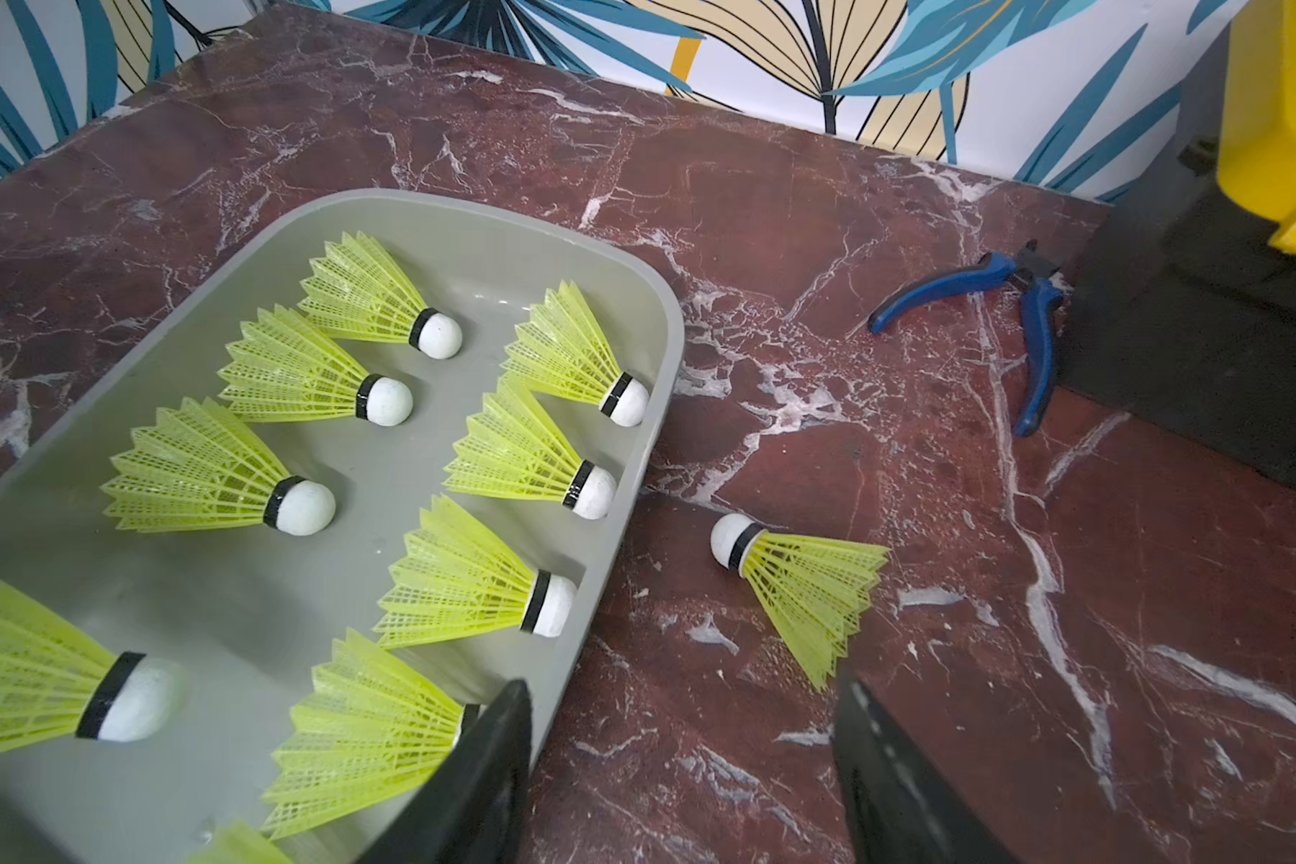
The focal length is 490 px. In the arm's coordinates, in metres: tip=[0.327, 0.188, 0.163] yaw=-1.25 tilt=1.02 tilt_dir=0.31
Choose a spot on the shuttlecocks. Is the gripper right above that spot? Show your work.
Shuttlecocks: at (477, 583)
Spot straight below the gripper: (675, 731)
Error right in the image ≈ -0.086 m
Error up in the image ≈ 0.050 m
Image right, in the arm's axes = (cos(yaw), sin(yaw)) = (cos(-1.25), sin(-1.25)) = (0.315, -0.949)
Image up, in the arm's axes = (-sin(yaw), cos(yaw)) = (0.949, 0.315)
Move = error right × image right + error up × image up = -0.086 × (0.315, -0.949) + 0.050 × (0.949, 0.315) = (0.020, 0.097) m
New position = tip + move = (0.327, 0.188) + (0.020, 0.097) = (0.347, 0.285) m
Length of the move = √(0.020² + 0.097²) = 0.099 m
Lined up (within 0.02 m)? 0.099 ≥ 0.02, so no
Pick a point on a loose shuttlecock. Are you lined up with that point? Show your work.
Loose shuttlecock: at (803, 592)
Spot straight below the gripper: (675, 731)
Error right in the image ≈ 0.055 m
Error up in the image ≈ 0.048 m
Image right, in the arm's axes = (cos(yaw), sin(yaw)) = (cos(-1.25), sin(-1.25)) = (0.315, -0.949)
Image up, in the arm's axes = (-sin(yaw), cos(yaw)) = (0.949, 0.315)
Move = error right × image right + error up × image up = 0.055 × (0.315, -0.949) + 0.048 × (0.949, 0.315) = (0.063, -0.037) m
New position = tip + move = (0.327, 0.188) + (0.063, -0.037) = (0.390, 0.151) m
Length of the move = √(0.063² + (-0.037)²) = 0.073 m
Lined up (within 0.02 m)? 0.073 ≥ 0.02, so no
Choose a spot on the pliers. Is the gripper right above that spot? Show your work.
Pliers: at (1040, 335)
Spot straight below the gripper: (675, 731)
Error right in the image ≈ 0.228 m
Error up in the image ≈ 0.201 m
Image right, in the arm's axes = (cos(yaw), sin(yaw)) = (cos(-1.25), sin(-1.25)) = (0.315, -0.949)
Image up, in the arm's axes = (-sin(yaw), cos(yaw)) = (0.949, 0.315)
Move = error right × image right + error up × image up = 0.228 × (0.315, -0.949) + 0.201 × (0.949, 0.315) = (0.263, -0.153) m
New position = tip + move = (0.327, 0.188) + (0.263, -0.153) = (0.590, 0.035) m
Length of the move = √(0.263² + (-0.153)²) = 0.304 m
Lined up (within 0.02 m)? 0.304 ≥ 0.02, so no
